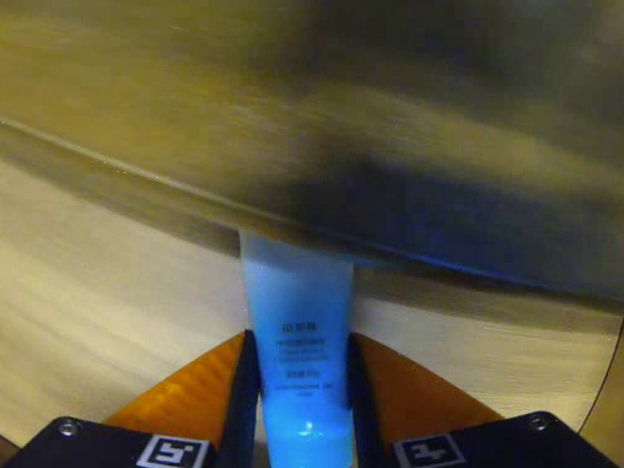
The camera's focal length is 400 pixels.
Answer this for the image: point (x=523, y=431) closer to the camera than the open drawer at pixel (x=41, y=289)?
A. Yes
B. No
A
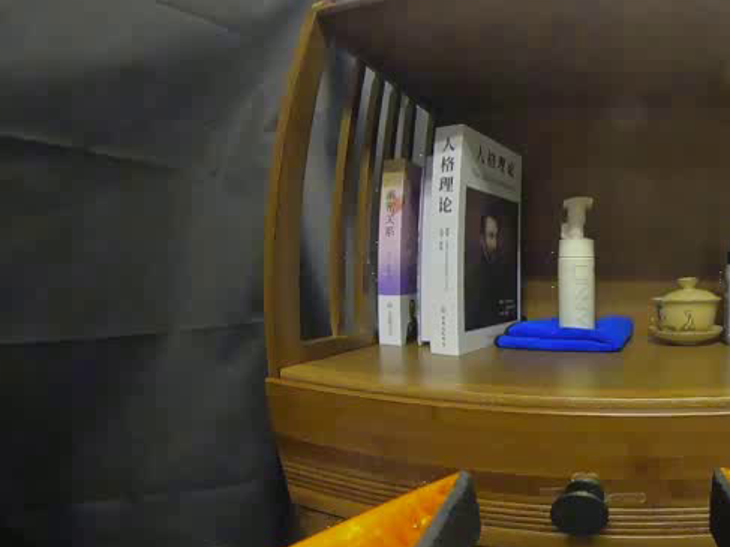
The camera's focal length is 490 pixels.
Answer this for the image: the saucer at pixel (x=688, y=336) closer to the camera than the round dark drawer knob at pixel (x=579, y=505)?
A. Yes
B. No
B
